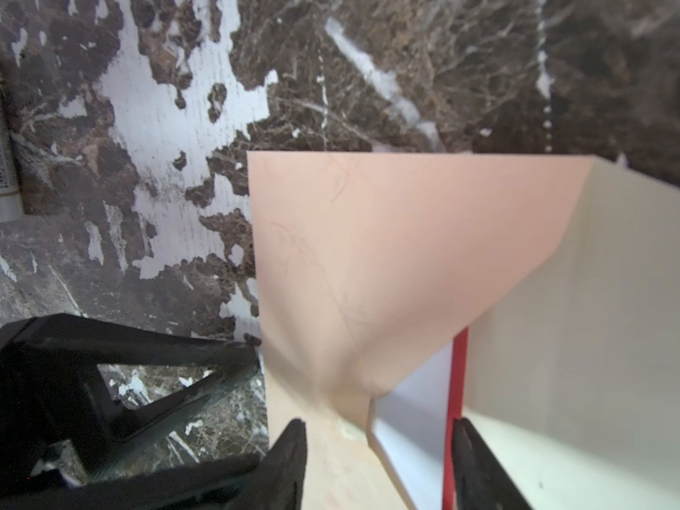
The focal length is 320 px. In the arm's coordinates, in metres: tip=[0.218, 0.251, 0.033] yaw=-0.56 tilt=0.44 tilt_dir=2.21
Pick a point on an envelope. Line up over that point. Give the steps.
Envelope: at (633, 401)
Spot straight below the gripper: (395, 366)
Gap right in the image ~ 0.068 m
Gap up in the image ~ 0.008 m (measured parallel to the ground, though from here the point appears below the landing spot)
Image right, in the arm's axes = (cos(yaw), sin(yaw)) = (cos(-0.56), sin(-0.56)) = (0.847, -0.531)
Image up, in the arm's axes = (-sin(yaw), cos(yaw)) = (0.531, 0.847)
Move = gap right * image right + gap up * image up = 0.068 * (0.847, -0.531) + 0.008 * (0.531, 0.847) = (0.062, -0.029) m
Target = tip + move = (0.218, 0.251) + (0.062, -0.029) = (0.280, 0.222) m
Length of the move = sqrt(0.062**2 + (-0.029)**2) = 0.068 m
Lined up to begin with (within 0.02 m)? 0.068 >= 0.02, so no
